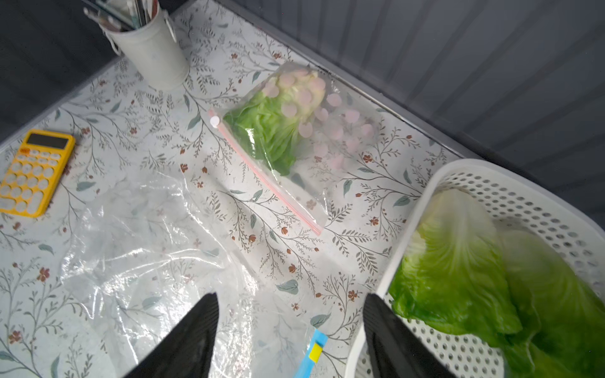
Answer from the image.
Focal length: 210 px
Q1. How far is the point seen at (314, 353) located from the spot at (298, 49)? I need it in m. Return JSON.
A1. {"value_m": 0.502}

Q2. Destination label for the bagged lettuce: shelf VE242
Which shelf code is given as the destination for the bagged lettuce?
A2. The destination shelf code is VE242.

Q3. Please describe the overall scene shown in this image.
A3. A surface with a floral pattern holds a clear bag containing leafy greens, another sheet or bag of transparent plastic, a calculator and a cup of slender items. A perforated basket containing more leafy greens stands on the right. Two dark gripper fingers are visible at the bottom edge.

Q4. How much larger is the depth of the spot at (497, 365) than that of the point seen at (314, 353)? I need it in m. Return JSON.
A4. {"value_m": 0.070}

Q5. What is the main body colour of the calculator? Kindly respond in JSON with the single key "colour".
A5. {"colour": "yellow"}

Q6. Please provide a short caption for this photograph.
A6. Lettuce and clear bags on a tabletop

